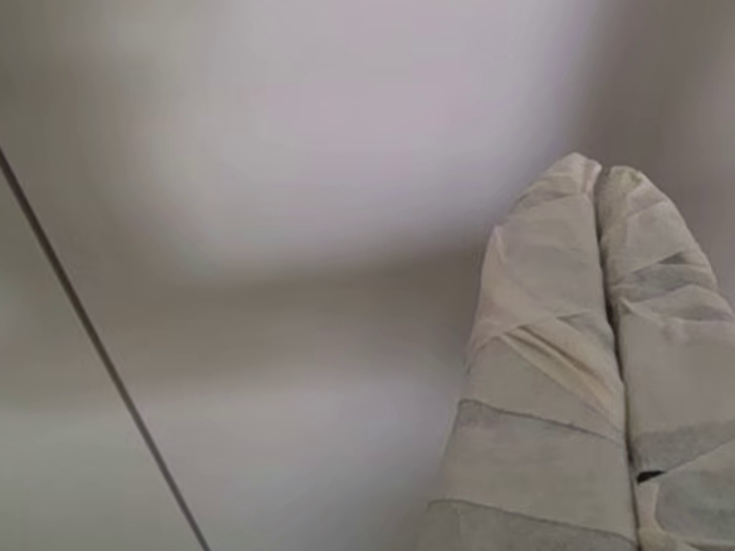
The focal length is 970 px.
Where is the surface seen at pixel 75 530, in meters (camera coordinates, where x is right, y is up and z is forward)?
(-0.188, -0.167, 0.675)

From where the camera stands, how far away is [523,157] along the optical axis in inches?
19.77

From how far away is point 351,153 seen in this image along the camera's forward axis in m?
0.48

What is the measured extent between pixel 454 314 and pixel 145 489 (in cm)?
23.5

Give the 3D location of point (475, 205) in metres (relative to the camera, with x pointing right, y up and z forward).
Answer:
(0.060, 0.038, 0.523)

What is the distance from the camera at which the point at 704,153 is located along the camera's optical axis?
0.53 m

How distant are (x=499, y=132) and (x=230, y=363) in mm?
210

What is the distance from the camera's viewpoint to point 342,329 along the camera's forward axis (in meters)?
0.58

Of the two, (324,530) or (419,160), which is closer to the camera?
(419,160)

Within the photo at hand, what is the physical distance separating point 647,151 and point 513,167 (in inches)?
3.16

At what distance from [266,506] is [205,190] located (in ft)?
1.04

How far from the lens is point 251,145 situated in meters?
0.46

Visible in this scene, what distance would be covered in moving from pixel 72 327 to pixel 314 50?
0.664 feet

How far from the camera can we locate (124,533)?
27.31 inches

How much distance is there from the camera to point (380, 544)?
811 millimetres

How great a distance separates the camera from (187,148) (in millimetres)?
453

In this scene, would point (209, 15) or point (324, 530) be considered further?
point (324, 530)

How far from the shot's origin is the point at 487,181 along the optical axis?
0.51 meters

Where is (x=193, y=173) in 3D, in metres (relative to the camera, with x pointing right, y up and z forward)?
(-0.078, 0.047, 0.465)

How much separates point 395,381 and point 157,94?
0.891ft
